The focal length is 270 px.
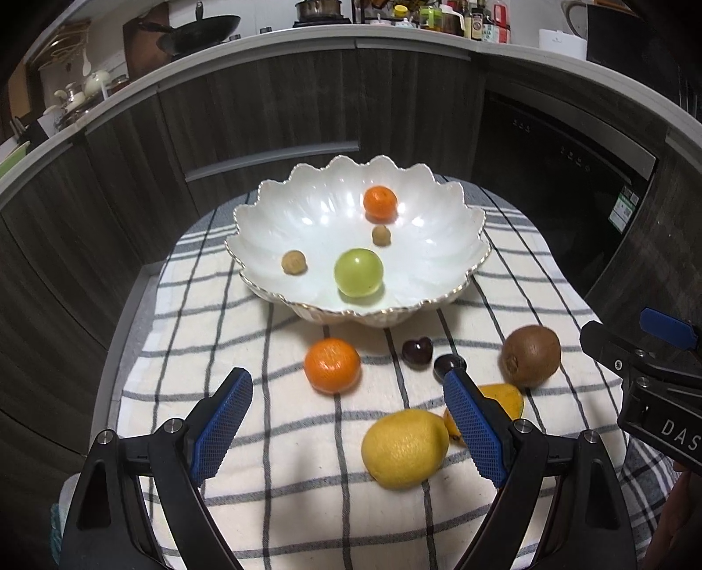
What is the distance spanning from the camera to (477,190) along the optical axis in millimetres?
439

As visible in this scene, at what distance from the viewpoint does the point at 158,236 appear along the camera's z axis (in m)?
0.872

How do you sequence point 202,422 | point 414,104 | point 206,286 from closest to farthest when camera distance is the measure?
point 202,422
point 206,286
point 414,104

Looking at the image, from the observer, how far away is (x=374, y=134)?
2.410 feet

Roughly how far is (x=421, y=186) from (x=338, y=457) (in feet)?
1.127

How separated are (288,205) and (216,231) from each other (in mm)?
135

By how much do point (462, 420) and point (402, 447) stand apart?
0.071 m

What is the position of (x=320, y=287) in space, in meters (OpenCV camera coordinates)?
(-0.030, -0.011, 0.292)

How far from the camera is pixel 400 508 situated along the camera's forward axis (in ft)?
0.506

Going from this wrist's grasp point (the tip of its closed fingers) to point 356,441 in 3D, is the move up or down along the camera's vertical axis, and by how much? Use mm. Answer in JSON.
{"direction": "down", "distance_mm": 80}

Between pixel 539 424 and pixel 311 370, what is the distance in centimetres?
21.4

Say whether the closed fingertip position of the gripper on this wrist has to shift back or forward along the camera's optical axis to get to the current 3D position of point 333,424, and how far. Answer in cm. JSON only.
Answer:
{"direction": "forward", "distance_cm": 7.3}

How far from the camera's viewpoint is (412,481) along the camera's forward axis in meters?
0.138

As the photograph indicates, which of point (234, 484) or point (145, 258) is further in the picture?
point (145, 258)

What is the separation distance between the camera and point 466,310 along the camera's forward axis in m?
0.273

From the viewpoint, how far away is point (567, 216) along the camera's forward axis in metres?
0.445

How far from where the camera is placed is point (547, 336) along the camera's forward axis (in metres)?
0.191

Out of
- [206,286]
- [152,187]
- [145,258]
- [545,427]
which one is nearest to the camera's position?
[545,427]

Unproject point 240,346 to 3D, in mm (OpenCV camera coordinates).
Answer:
(-109, 49, 254)

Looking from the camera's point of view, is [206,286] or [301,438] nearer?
[301,438]

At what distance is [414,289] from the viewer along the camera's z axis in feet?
0.925

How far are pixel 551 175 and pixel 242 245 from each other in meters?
0.669

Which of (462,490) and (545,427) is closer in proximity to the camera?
(462,490)

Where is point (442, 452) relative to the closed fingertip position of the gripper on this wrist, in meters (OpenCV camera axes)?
(0.062, 0.066, 0.018)

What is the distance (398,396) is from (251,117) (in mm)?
812

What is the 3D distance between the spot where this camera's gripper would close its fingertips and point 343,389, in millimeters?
89

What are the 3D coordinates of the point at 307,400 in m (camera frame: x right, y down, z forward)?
(-0.035, 0.088, 0.218)
